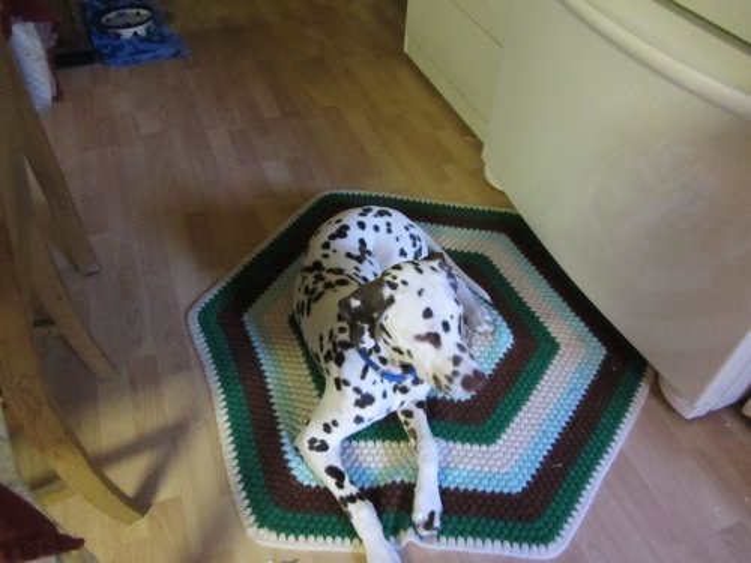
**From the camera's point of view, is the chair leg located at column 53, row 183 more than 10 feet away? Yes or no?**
No

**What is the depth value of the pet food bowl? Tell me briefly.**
9 feet from the camera.

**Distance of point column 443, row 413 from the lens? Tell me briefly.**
5 feet or so.

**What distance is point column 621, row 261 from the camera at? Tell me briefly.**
Approximately 5 feet.

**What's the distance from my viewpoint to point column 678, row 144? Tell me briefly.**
Roughly 5 feet.

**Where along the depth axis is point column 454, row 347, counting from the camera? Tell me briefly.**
Somewhere near 4 feet.

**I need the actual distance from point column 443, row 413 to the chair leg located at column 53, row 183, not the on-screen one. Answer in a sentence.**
They're about 3 feet apart.

